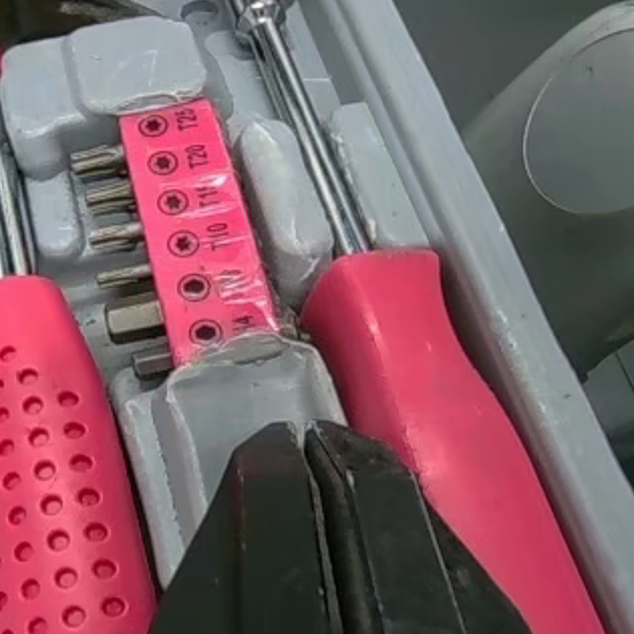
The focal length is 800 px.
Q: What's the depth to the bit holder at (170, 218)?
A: 11.9 cm
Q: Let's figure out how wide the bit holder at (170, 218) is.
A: 1.6 cm
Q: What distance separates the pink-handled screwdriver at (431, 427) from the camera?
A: 10.1 cm
